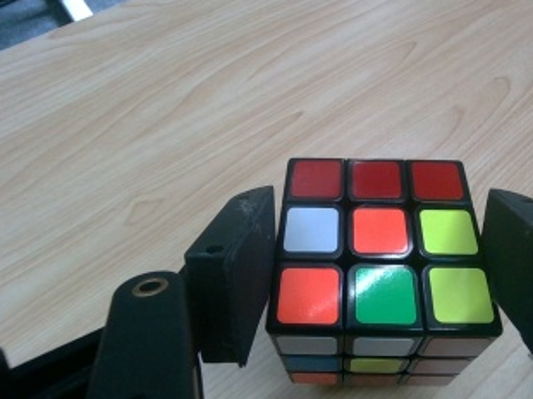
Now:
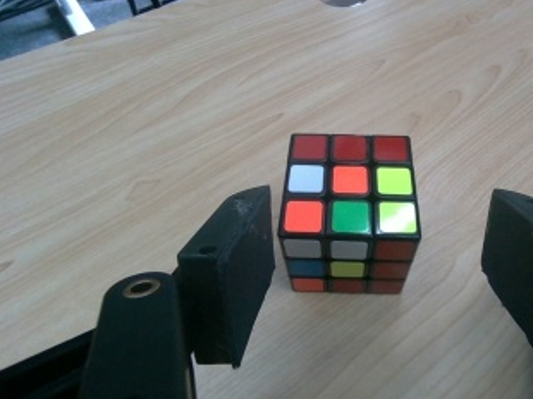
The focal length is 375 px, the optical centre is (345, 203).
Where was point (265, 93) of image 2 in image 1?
[280, 88]
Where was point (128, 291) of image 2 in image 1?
on the gripper
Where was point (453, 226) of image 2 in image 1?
hidden
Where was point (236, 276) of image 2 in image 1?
on the gripper
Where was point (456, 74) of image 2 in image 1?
[502, 57]
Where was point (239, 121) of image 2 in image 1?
[252, 123]
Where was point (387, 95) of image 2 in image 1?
[423, 85]
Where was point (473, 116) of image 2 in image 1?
[527, 107]
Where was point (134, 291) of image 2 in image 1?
on the gripper
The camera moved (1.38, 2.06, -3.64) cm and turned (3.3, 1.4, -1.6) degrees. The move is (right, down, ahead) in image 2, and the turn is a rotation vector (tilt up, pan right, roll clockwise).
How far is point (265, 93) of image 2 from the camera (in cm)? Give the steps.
Match in image 1: (280, 88)
Lens distortion: small
Without the rotation = (280, 88) rotated by (-3.3, -1.4, 1.6) degrees = (275, 109)
Shift in y = 109 - 93 = 16 px
Pixels from centre = 109 - 203 = -94 px
Depth = (focal length × move down - pixels from centre × move ahead) / shift = (375 × 2.06 - (-94) × (-3.64)) / 16 = (772.5 - 342.16) / 16 = 430.34 / 16 = 26.9 cm
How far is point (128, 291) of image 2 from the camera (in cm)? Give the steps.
Match in image 1: it moves with the camera, so can't triangulate
Depth ≈ 6.7 cm
